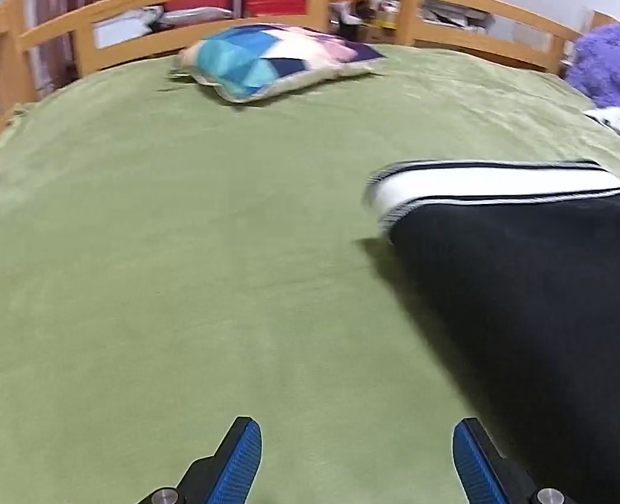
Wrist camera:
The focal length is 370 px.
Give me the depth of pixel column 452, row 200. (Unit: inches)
10.1 inches
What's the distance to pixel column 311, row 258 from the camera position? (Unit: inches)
11.8 inches
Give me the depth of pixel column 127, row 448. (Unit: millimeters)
177 millimeters
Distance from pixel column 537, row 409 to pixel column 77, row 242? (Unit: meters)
0.408 meters
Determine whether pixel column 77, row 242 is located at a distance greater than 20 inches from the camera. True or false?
False
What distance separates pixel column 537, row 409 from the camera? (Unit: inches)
6.0 inches
